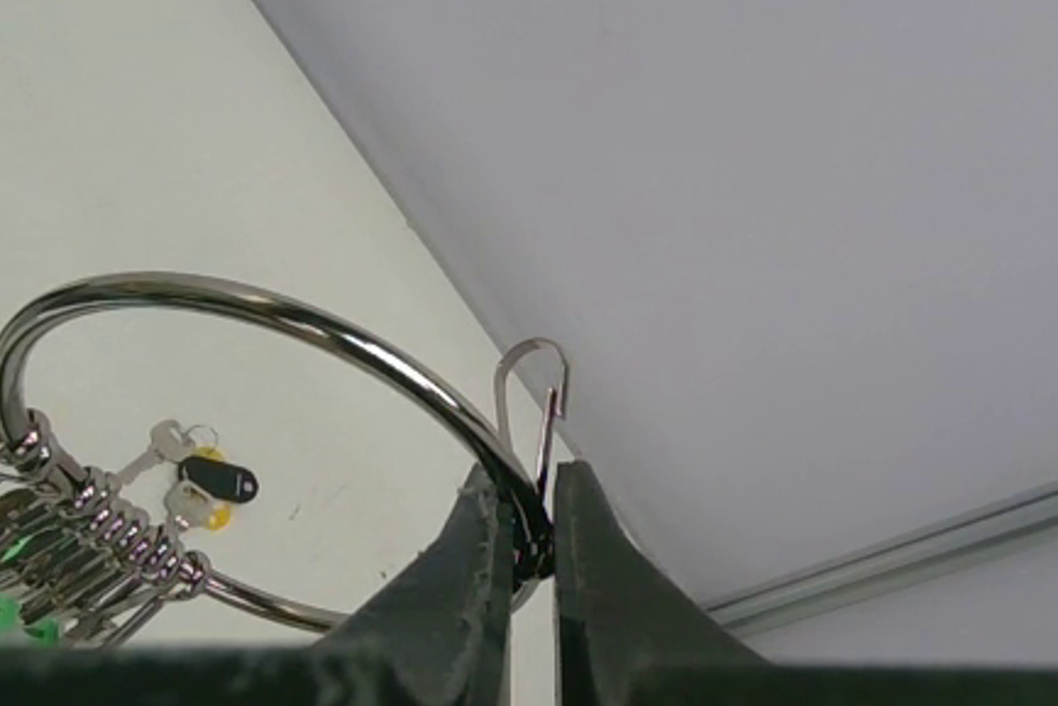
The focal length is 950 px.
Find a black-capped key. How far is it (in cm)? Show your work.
Location: (226, 482)
Edges: (180, 469), (258, 490)
Apparent span = √((258 − 180)² + (490 − 469)²) = 81 px
True span ≈ 4.6 cm
Distance = focal length × true span / apparent span = 950 × 4.6 / 81 = 54.0 cm
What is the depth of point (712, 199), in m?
0.732
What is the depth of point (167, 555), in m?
0.175
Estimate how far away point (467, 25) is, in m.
0.741
